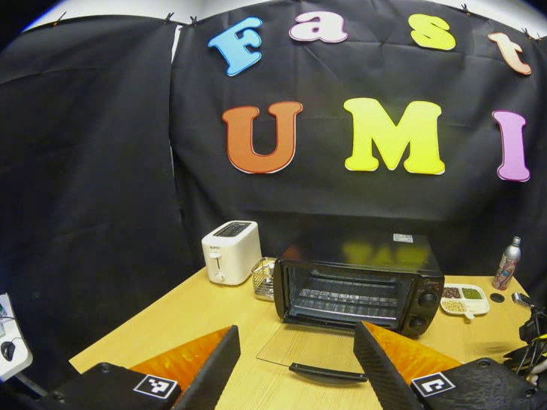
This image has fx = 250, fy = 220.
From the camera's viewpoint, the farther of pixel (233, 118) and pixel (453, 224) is pixel (233, 118).
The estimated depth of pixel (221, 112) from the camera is 885 mm.
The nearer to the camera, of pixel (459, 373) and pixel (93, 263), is pixel (459, 373).
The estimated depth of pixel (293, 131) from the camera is 811 mm.
